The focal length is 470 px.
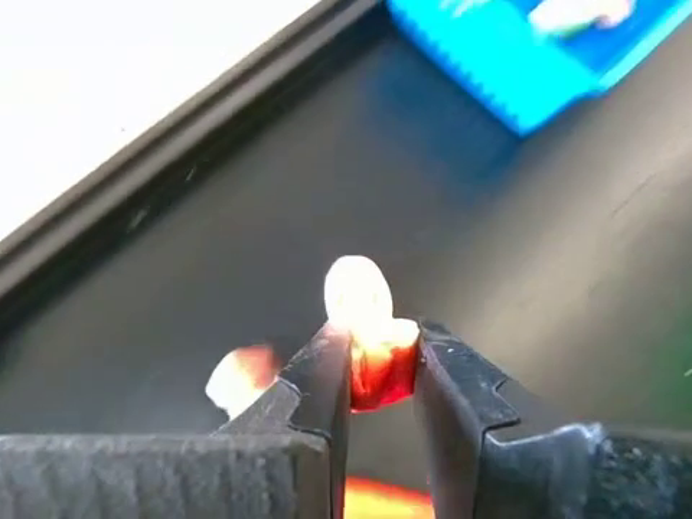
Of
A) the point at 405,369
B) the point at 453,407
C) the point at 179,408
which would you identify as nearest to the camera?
the point at 453,407

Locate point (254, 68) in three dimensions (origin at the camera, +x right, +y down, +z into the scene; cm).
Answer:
(-4.0, -8.3, 20.2)

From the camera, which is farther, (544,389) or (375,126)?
(375,126)

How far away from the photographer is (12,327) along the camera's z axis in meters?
0.182

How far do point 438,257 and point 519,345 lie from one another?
0.157 ft

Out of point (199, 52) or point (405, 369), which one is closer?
point (405, 369)

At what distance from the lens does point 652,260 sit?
20.2cm

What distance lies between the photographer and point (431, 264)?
19.6 centimetres

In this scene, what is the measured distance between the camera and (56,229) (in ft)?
0.599

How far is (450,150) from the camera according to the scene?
0.212 meters

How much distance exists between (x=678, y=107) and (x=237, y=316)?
22.7 centimetres

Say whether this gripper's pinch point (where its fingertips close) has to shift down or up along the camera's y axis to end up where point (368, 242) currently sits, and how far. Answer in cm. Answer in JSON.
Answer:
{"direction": "up", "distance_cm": 2.7}

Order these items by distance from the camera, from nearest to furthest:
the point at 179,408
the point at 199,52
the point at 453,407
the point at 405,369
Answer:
the point at 453,407 → the point at 405,369 → the point at 179,408 → the point at 199,52

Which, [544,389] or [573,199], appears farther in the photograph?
[573,199]

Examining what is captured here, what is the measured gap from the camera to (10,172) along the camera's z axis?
0.186m

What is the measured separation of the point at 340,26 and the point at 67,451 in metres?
0.214

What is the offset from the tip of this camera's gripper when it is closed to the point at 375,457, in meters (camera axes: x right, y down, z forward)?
(0.003, 0.054, 0.065)

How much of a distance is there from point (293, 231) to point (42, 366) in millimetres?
112

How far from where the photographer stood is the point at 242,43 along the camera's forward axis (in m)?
0.208

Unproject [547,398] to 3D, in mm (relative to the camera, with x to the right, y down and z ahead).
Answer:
(79, 55, 183)

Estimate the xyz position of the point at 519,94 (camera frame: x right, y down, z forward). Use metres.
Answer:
(0.072, -0.069, 0.195)

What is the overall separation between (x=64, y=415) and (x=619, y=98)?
278 millimetres

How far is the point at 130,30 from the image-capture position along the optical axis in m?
0.216

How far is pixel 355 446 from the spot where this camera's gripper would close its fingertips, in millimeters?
83

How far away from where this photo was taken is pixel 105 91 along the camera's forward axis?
19.8cm

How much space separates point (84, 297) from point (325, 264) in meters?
0.098

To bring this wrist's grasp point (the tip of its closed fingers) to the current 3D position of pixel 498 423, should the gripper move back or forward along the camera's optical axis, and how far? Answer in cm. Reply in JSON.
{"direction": "back", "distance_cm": 4.8}
